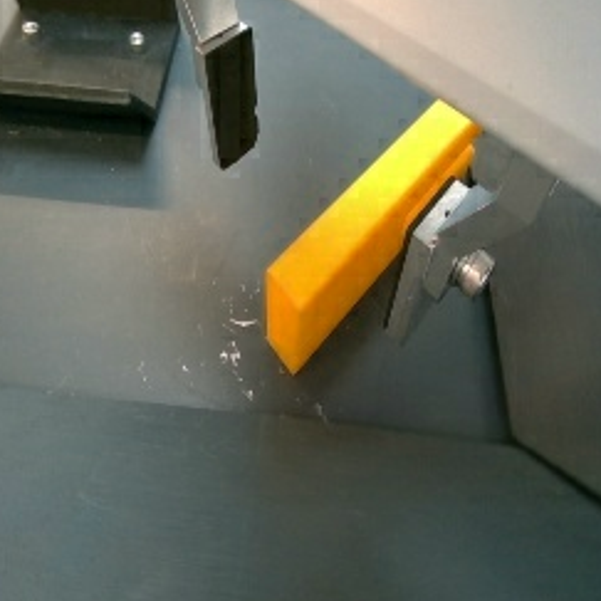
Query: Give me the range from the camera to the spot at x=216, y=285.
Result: 21.1 centimetres
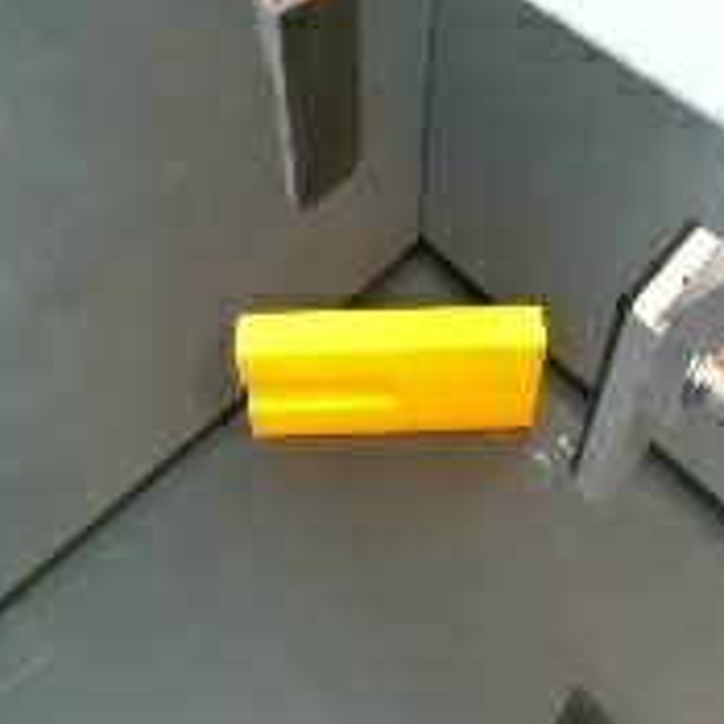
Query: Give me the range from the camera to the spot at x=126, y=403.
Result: 33.0 centimetres
